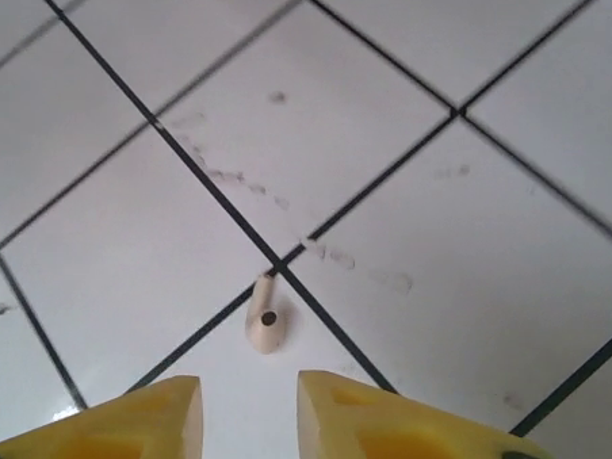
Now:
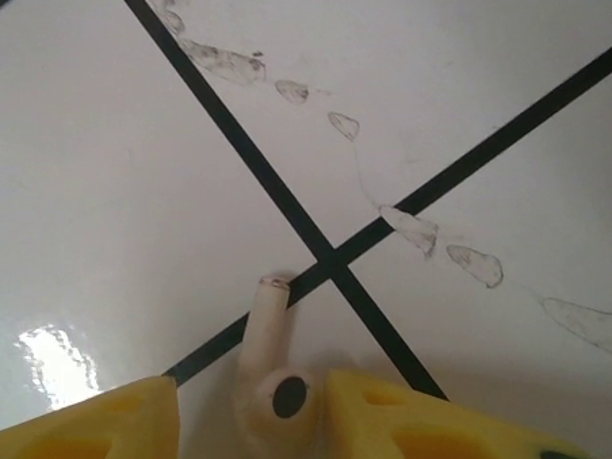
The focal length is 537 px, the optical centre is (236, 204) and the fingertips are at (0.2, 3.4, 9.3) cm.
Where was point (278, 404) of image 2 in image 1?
[264, 320]
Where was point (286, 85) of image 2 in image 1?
[254, 187]
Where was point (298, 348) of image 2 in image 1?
[269, 303]
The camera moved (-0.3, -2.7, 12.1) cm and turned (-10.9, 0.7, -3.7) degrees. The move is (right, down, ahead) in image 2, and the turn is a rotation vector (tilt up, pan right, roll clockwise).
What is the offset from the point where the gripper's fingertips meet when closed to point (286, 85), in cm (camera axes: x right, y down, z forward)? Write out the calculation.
Match in image 1: (254, 187)
Lens distortion: small
Without the rotation = (254, 187) rotated by (10.9, -0.7, 3.7) degrees = (252, 84)
Parallax in x = 252 - 286 = -34 px
Pixels from centre = 252 - 236 = 16 px
Depth = (focal length · move right - pixels from centre · move ahead) / parallax = (537 · (-0.3) - 16 · 12.1) / (-34) = (-161.1 - 193.6) / (-34) = -354.7 / (-34) = 10.4 cm
Right of the camera = (x - centre x) · depth / focal length = (286 - 236) · 10.4 / 537 = 1.0 cm
Down from the camera = (y - centre y) · depth / focal length = (85 - 204) · 10.4 / 537 = -2.3 cm
From the fingertips = (right, down, depth) - fingertips = (1.0, -2.3, 10.4) - (0.2, 3.4, 9.3) = (0.8, -5.7, 1.1) cm
If I closed now, would that point be between the fingertips? no
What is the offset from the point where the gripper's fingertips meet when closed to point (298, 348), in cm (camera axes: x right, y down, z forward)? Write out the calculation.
Match in image 1: (269, 303)
Lens distortion: small
Without the rotation = (269, 303) rotated by (10.9, -0.7, 3.7) degrees = (259, 201)
Parallax in y = 201 - 348 = -147 px
Pixels from centre = 201 - 204 = -3 px
Depth = (focal length · move down - pixels from centre · move ahead) / parallax = (537 · (-2.7) - (-3) · 12.1) / (-147) = (-1449.9 - (-36.3)) / (-147) = -1413.6 / (-147) = 9.6 cm
Right of the camera = (x - centre x) · depth / focal length = (298 - 236) · 9.6 / 537 = 1.1 cm
Down from the camera = (y - centre y) · depth / focal length = (348 - 204) · 9.6 / 537 = 2.6 cm
From the fingertips = (right, down, depth) - fingertips = (1.1, 2.6, 9.6) - (0.2, 3.4, 9.3) = (0.9, -0.8, 0.3) cm
If I closed now, would that point be between the fingertips? maybe
